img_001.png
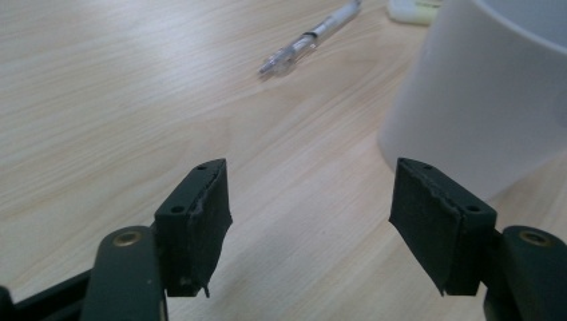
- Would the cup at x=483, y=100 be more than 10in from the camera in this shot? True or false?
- False.
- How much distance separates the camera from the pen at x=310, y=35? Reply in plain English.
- 9.1in or so.
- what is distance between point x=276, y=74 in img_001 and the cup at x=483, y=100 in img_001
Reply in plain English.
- roughly 5.3in
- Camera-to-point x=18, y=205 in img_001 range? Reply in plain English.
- That's 5.6in.
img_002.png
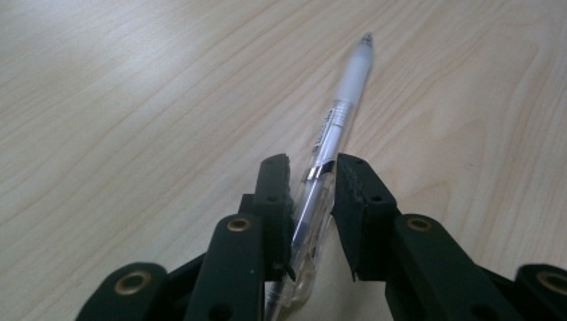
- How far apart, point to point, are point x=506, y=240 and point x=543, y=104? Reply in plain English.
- Roughly 3.1in.
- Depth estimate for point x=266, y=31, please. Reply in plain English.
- About 6.4in.
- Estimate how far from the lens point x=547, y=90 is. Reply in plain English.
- Its depth is about 5.8in.
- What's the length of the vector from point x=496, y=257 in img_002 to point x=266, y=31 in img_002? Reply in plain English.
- Best guess: 6.0in.
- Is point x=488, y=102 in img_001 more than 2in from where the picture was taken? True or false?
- True.
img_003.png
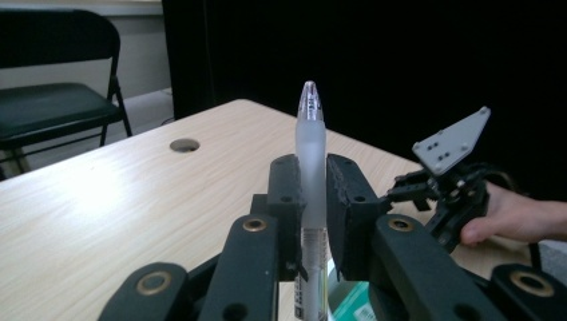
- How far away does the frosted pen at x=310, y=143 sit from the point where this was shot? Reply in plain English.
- Approximately 3.9in.
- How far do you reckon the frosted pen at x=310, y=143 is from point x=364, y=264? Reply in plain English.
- The distance is about 1.6in.
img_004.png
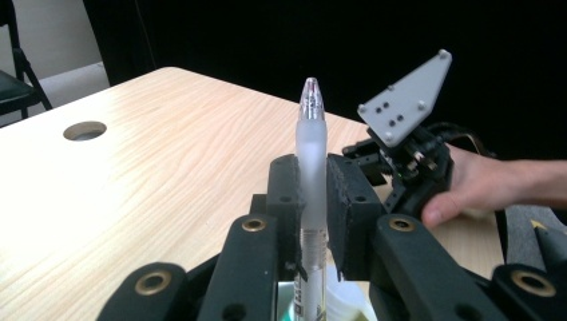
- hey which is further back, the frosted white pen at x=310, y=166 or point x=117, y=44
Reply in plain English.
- The more distant is point x=117, y=44.
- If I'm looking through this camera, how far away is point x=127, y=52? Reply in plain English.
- 47.6in or so.
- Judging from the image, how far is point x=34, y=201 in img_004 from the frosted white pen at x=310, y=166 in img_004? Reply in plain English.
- It's about 12.6in.
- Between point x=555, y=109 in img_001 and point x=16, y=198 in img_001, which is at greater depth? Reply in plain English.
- Point x=16, y=198 in img_001.
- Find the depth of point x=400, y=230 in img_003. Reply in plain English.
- Somewhere near 2.7in.
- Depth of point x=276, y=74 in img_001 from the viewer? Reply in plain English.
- I'd estimate 8.4in.
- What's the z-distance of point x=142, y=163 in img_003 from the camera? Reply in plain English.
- The depth is 17.1in.
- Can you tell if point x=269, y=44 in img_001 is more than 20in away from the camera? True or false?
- False.
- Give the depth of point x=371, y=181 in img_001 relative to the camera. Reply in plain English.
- It's roughly 6.7in from the lens.
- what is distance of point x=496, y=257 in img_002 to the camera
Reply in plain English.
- Estimated at 4.3in.
